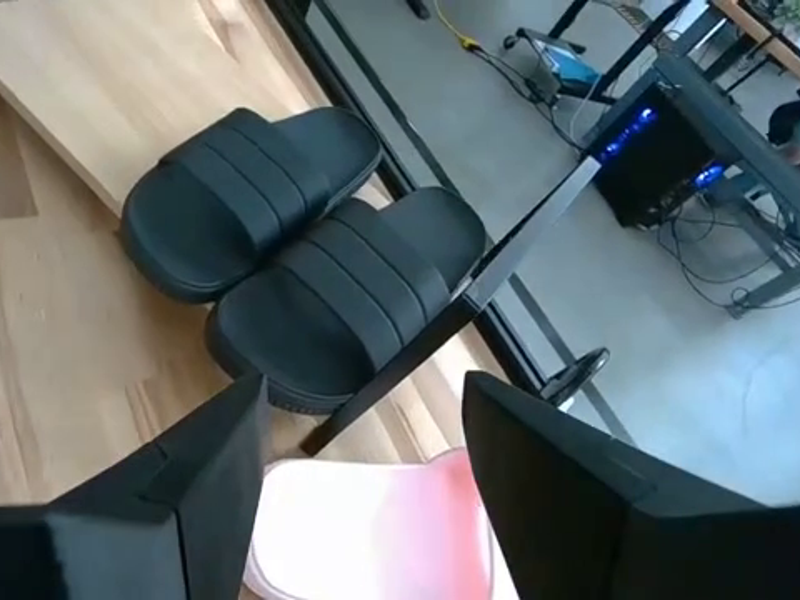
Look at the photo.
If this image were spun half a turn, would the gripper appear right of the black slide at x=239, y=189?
no
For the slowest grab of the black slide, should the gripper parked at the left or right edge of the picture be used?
right
